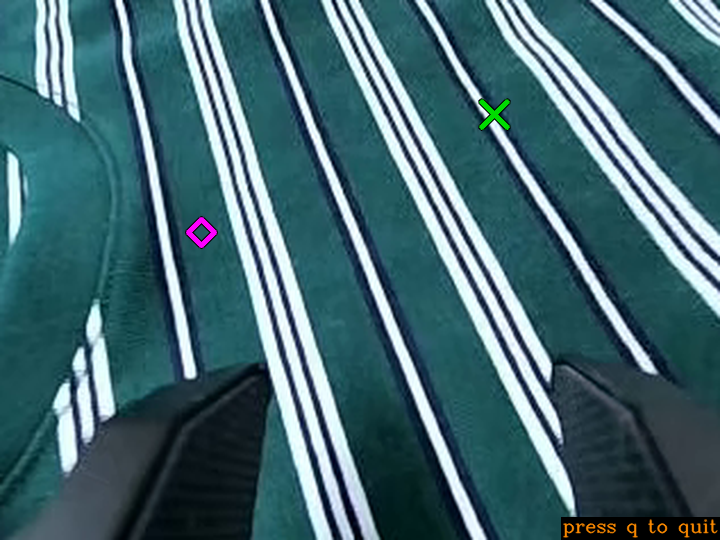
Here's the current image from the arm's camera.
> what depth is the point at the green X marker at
16.6 cm
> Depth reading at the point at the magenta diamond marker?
16.1 cm
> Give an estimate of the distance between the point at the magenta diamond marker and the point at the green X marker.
7.4 cm
